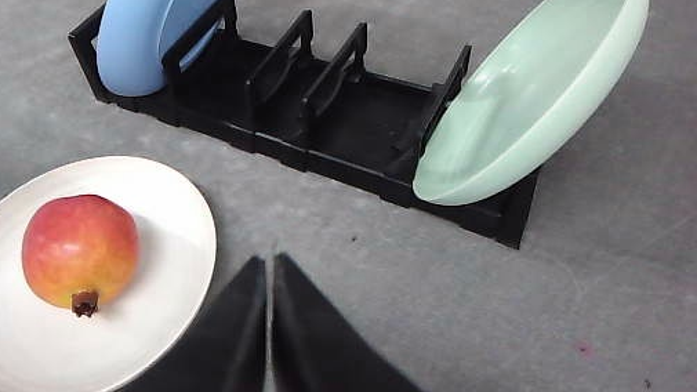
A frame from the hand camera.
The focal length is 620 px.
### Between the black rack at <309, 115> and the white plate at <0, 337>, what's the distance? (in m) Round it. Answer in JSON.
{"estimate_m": 0.27}

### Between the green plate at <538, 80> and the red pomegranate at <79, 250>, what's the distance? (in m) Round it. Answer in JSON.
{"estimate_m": 0.34}

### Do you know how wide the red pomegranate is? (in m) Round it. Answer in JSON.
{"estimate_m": 0.08}

